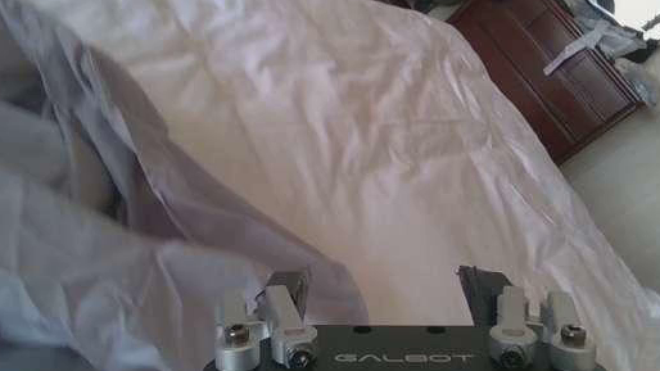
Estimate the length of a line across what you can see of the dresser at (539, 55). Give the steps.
Real size ≈ 100.4 cm
Edge pixels: (498, 2), (600, 134)
Size in pixels = √((600 - 498)² + (134 - 2)²) = 167 px
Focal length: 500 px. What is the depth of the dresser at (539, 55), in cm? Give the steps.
Distance = focal length × real size / size in pixels = 500 × 100.4 / 167 = 300.6 cm
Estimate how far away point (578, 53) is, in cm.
285.3
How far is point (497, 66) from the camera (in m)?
3.113
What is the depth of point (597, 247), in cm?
141.4
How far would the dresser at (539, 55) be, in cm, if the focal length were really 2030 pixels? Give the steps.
Distance = focal length × real size / size in pixels = 2030 × 100.4 / 167 = 1220.4 cm
